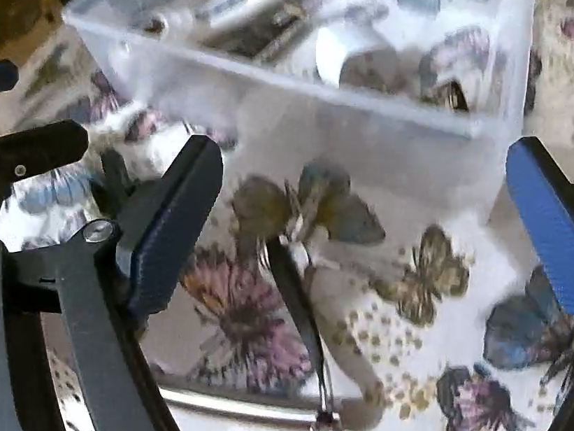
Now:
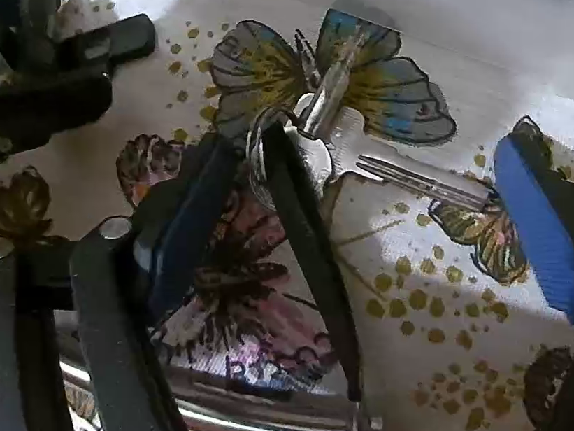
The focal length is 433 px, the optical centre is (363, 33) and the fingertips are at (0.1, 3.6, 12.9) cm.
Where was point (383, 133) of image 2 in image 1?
[340, 239]
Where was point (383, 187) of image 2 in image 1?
[340, 271]
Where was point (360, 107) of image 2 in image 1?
[325, 225]
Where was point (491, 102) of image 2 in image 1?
[409, 219]
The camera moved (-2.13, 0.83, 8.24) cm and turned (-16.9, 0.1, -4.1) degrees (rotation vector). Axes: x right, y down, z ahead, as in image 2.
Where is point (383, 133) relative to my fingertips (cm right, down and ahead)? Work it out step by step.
In image 1: (340, 239)
Lens distortion: too large to triangulate
Estimated depth ≈ 12.1 cm
Right of the camera = (x − centre x) × depth / focal length = (383 − 363) × 12.1 / 433 = 0.6 cm
Down from the camera = (y − centre y) × depth / focal length = (133 − 33) × 12.1 / 433 = 2.8 cm
Offset = (right, down, depth) − fingertips = (0.6, 2.8, 12.1) − (0.1, 3.6, 12.9) = (0.5, -0.8, -0.8) cm
Between the fingers? maybe
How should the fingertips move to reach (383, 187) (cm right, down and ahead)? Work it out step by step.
In image 1: (340, 271)
Lens distortion: too large to triangulate
Estimated depth ≈ 11.2 cm
Right of the camera = (x − centre x) × depth / focal length = (383 − 363) × 11.2 / 433 = 0.5 cm
Down from the camera = (y − centre y) × depth / focal length = (187 − 33) × 11.2 / 433 = 4.0 cm
Offset = (right, down, depth) − fingertips = (0.5, 4.0, 11.2) − (0.1, 3.6, 12.9) = (0.4, 0.4, -1.7) cm
Between the fingers? yes
